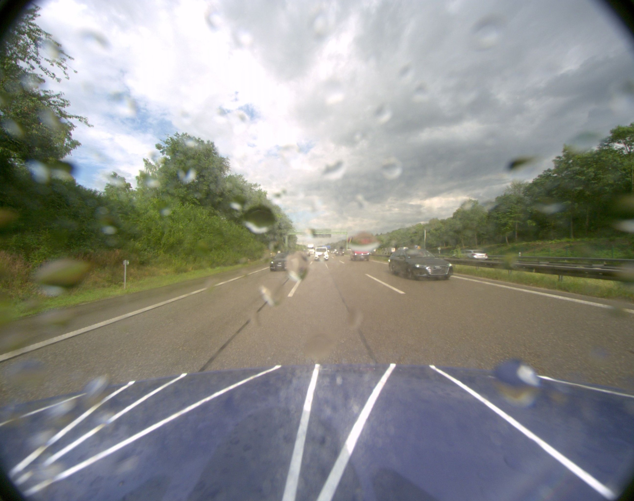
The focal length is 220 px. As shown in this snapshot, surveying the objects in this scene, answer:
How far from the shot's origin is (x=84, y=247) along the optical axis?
473 inches

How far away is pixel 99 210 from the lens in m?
16.2

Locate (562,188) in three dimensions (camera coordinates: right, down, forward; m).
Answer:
(46.58, -12.21, 42.44)

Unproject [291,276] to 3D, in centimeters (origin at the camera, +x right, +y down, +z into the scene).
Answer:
(-171, 152, 1424)

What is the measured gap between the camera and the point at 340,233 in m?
75.2

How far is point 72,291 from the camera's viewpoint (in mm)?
9829

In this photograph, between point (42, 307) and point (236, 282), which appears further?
point (236, 282)

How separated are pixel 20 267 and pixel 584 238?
6704cm

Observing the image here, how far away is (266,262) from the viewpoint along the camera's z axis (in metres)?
33.6

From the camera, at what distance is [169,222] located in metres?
20.3

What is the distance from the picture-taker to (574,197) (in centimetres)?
4291

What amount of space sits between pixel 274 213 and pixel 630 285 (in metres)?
55.6

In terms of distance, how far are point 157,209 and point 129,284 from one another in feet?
39.2

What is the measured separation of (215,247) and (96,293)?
14.0m

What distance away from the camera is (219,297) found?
8.33 meters

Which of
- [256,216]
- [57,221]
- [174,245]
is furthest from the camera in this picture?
[256,216]

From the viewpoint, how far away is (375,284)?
33.5 ft

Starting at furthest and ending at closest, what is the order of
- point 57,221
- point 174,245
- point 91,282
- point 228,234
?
1. point 228,234
2. point 174,245
3. point 57,221
4. point 91,282

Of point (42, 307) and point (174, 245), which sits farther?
point (174, 245)

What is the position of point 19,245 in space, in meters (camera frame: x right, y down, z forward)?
(-13.07, -0.33, 9.74)

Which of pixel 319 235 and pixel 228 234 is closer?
pixel 228 234

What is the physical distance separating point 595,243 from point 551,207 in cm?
1948

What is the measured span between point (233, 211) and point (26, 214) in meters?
28.9
